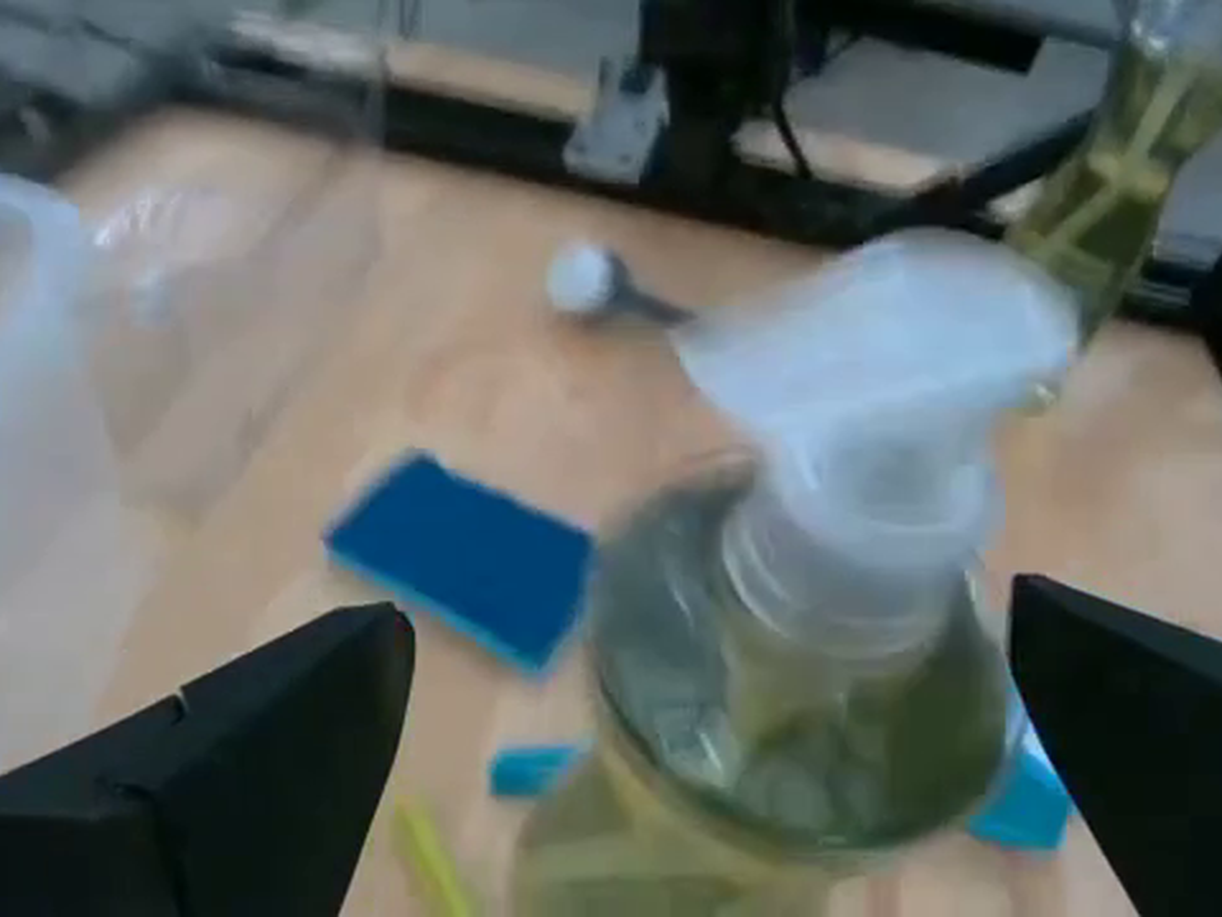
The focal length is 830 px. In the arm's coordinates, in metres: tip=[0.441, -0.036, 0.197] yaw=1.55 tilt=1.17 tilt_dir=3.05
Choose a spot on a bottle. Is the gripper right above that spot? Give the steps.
Bottle: at (803, 678)
Spot straight below the gripper: (701, 610)
Error right in the image ≈ 0.011 m
Error up in the image ≈ -0.011 m
Image right, in the arm's axes = (cos(yaw), sin(yaw)) = (cos(1.55), sin(1.55)) = (0.021, 1.000)
Image up, in the arm's axes = (-sin(yaw), cos(yaw)) = (-1.000, 0.021)
Move = error right × image right + error up × image up = 0.011 × (0.021, 1.000) + (-0.011) × (-1.000, 0.021) = (0.011, 0.011) m
New position = tip + move = (0.441, -0.036) + (0.011, 0.011) = (0.452, -0.025) m
Length of the move = √(0.011² + 0.011²) = 0.016 m
Lined up (within 0.02 m)? 0.016 < 0.02, so yes
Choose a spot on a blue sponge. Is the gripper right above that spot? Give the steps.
Blue sponge: at (456, 548)
Spot straight below the gripper: (701, 610)
Error right in the image ≈ -0.051 m
Error up in the image ≈ 0.154 m
Image right, in the arm's axes = (cos(yaw), sin(yaw)) = (cos(1.55), sin(1.55)) = (0.021, 1.000)
Image up, in the arm's axes = (-sin(yaw), cos(yaw)) = (-1.000, 0.021)
Move = error right × image right + error up × image up = -0.051 × (0.021, 1.000) + 0.154 × (-1.000, 0.021) = (-0.155, -0.048) m
New position = tip + move = (0.441, -0.036) + (-0.155, -0.048) = (0.286, -0.084) m
Length of the move = √((-0.155)² + (-0.048)²) = 0.162 m
Lined up (within 0.02 m)? 0.162 ≥ 0.02, so no
